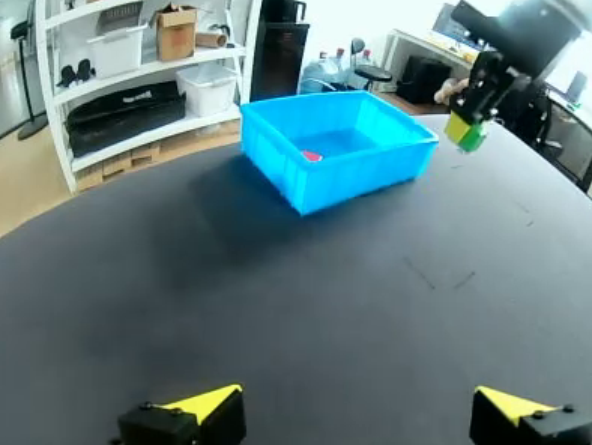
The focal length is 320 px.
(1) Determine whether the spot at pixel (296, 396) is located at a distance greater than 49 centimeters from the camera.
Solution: no
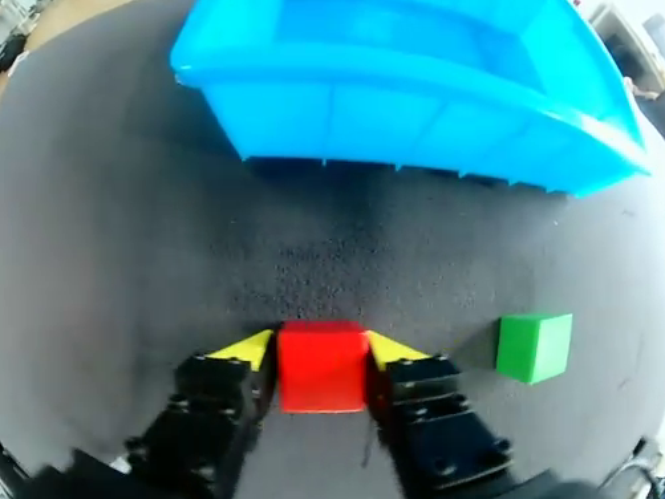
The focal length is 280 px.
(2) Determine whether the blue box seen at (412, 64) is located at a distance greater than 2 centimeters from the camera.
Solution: yes
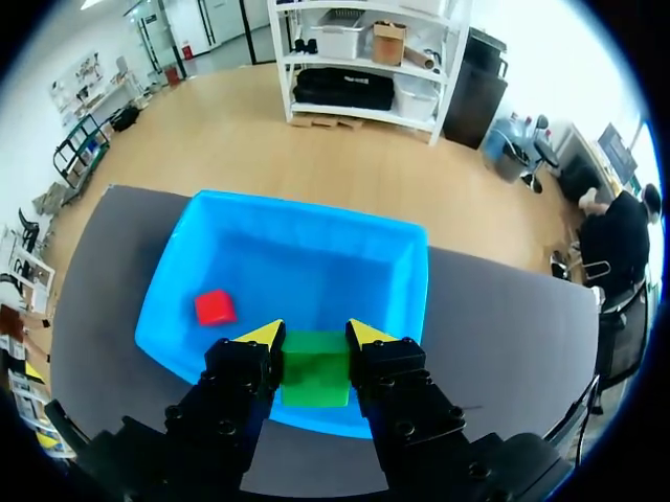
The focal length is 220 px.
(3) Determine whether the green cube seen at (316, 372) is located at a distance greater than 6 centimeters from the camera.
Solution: yes
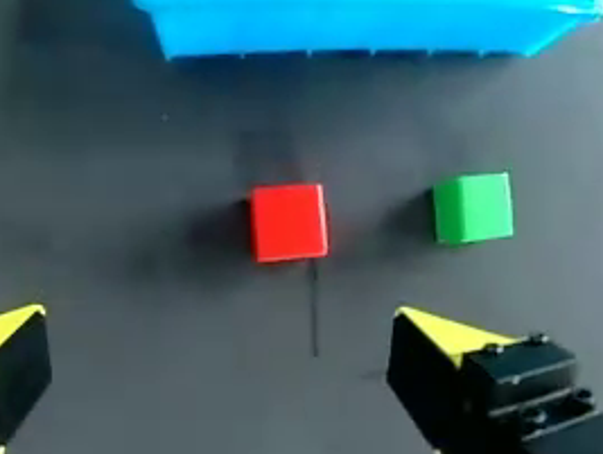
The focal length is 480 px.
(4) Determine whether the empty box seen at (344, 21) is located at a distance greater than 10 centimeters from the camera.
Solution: yes
